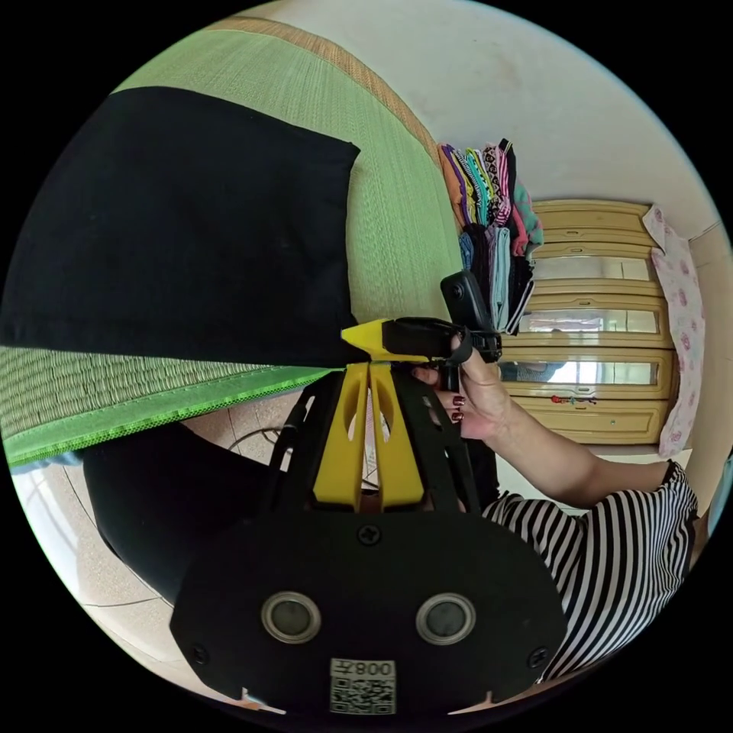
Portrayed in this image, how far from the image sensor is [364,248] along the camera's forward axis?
0.272 m

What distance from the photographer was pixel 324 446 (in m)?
0.077

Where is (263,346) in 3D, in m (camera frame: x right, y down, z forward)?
(-0.085, -0.022, 0.156)

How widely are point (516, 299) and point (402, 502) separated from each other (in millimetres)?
1324

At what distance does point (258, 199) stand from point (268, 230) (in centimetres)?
3.4

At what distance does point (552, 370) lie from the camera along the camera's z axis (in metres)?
1.295

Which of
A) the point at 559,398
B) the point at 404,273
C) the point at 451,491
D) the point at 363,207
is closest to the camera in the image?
the point at 451,491

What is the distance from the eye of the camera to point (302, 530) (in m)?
0.047

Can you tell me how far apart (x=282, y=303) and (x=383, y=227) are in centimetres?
25.1

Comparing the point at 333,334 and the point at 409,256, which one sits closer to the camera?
the point at 333,334

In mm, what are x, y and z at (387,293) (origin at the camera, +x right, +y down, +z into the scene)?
(24, -123, 315)

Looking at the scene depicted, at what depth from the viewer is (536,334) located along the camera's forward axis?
4.293ft

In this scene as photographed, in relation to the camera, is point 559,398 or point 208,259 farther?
point 559,398

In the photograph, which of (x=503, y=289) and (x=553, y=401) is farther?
(x=553, y=401)

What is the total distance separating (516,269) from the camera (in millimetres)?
967

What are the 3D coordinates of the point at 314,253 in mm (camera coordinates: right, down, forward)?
(-57, -120, 191)

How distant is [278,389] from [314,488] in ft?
0.448

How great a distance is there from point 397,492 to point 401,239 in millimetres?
411

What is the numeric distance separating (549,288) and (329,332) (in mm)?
1734

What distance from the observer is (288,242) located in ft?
0.547

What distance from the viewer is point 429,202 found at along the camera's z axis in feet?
1.591

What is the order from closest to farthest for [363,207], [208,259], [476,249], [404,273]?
[208,259]
[363,207]
[404,273]
[476,249]

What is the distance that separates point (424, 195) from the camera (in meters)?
0.459
